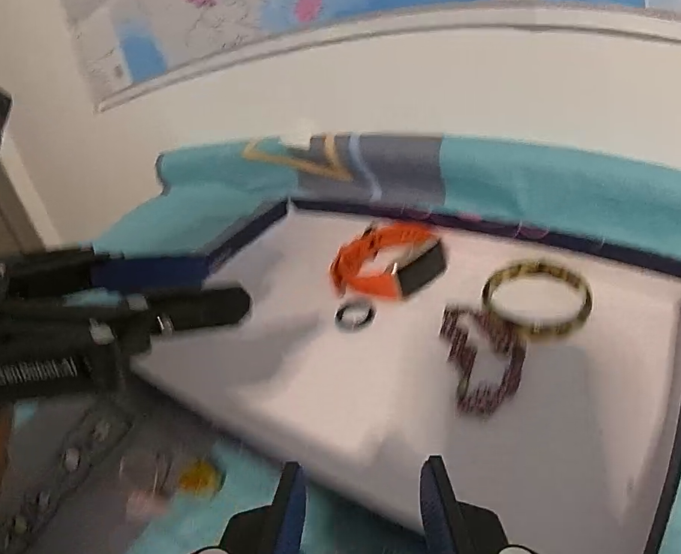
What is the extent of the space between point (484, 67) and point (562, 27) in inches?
2.80

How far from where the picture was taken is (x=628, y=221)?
28.0cm

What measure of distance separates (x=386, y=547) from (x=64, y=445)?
0.701 feet

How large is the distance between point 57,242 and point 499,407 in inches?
59.00

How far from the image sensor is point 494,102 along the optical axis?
32.6 cm

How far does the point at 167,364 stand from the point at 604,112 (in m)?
0.342

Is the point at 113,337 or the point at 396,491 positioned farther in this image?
the point at 396,491

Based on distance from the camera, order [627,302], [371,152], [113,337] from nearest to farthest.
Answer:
1. [113,337]
2. [627,302]
3. [371,152]

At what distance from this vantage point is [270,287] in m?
0.314

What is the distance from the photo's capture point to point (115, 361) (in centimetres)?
12.3

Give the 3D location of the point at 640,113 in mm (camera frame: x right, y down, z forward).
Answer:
(202, -124, 256)

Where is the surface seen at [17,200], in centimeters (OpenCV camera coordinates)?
(-100.6, -28.8, 118.0)

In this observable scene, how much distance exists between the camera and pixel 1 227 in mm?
1145

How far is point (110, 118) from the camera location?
0.689 metres

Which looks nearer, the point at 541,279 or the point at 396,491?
the point at 396,491

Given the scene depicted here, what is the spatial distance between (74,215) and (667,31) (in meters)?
1.257

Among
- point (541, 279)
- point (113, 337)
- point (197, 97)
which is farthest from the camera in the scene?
point (197, 97)

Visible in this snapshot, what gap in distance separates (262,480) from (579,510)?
13.6cm

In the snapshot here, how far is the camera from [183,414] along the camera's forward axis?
23.6 centimetres

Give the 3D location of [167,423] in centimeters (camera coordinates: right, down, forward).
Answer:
(-9.7, 7.8, 23.4)

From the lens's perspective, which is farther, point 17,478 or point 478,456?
point 17,478

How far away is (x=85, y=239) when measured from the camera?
1.133 metres

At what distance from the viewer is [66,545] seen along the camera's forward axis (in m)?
0.177
